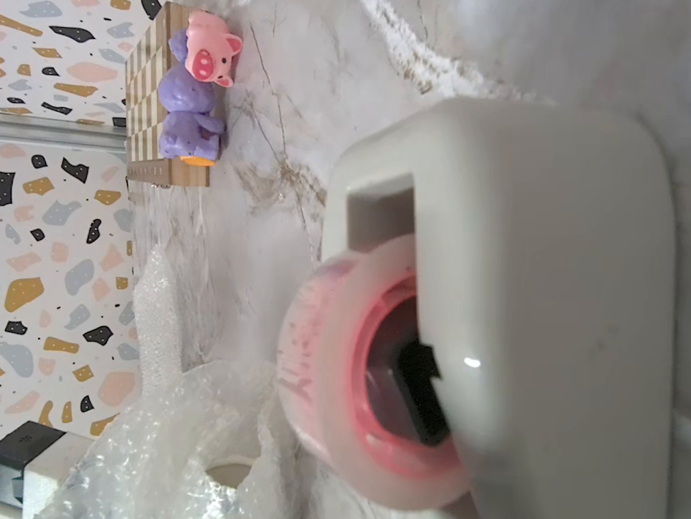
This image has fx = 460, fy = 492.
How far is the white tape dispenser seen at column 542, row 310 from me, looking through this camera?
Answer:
Its depth is about 6.9 centimeters.
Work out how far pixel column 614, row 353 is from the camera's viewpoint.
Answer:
Estimated at 7.6 centimeters.
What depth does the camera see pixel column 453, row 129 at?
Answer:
Pixel column 453, row 129 sits about 7.3 centimeters away.
